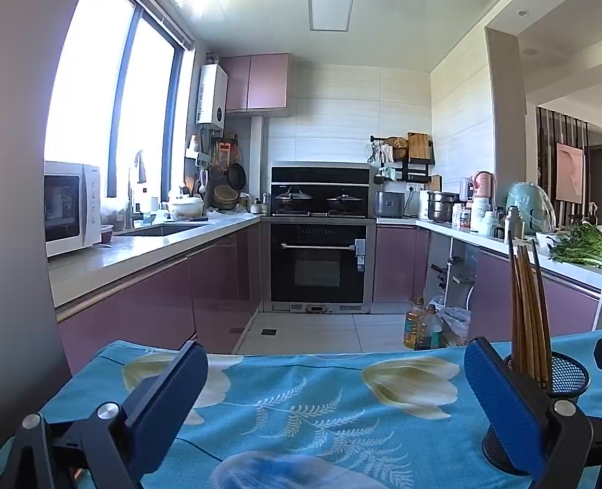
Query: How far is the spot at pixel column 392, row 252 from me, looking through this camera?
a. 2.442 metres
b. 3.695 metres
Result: a
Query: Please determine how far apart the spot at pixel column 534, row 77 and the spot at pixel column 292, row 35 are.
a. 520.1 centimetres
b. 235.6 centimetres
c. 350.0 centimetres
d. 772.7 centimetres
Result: b
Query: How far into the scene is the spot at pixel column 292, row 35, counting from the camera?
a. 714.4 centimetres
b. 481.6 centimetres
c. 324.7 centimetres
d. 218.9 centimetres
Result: d
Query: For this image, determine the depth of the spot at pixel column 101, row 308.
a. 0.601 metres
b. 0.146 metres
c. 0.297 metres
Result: a
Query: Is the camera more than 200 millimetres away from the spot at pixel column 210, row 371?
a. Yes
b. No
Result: a
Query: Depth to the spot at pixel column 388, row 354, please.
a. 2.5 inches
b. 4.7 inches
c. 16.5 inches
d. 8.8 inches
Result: c
